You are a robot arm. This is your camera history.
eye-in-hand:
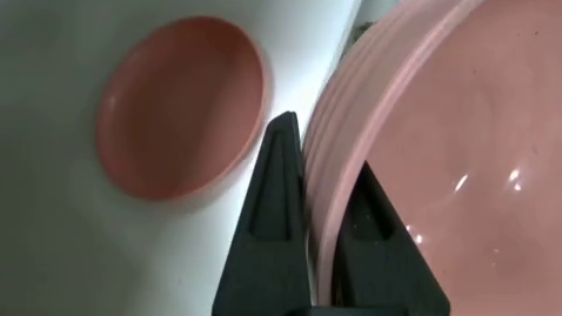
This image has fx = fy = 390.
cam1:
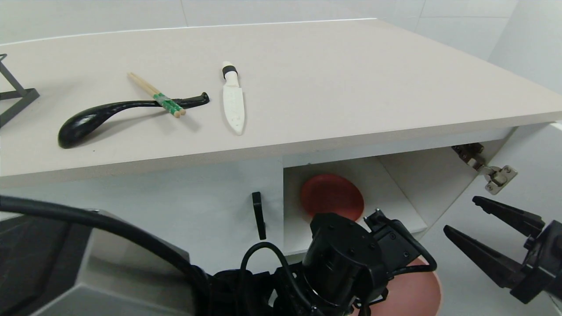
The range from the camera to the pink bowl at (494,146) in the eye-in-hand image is 15.4 cm.
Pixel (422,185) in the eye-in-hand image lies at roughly 15.3 cm from the camera.
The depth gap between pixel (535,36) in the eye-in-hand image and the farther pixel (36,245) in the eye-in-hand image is 21.5 cm.
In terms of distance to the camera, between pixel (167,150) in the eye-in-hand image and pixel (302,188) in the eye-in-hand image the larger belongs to pixel (167,150) in the eye-in-hand image.
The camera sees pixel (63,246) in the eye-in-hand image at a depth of 33.5 cm.
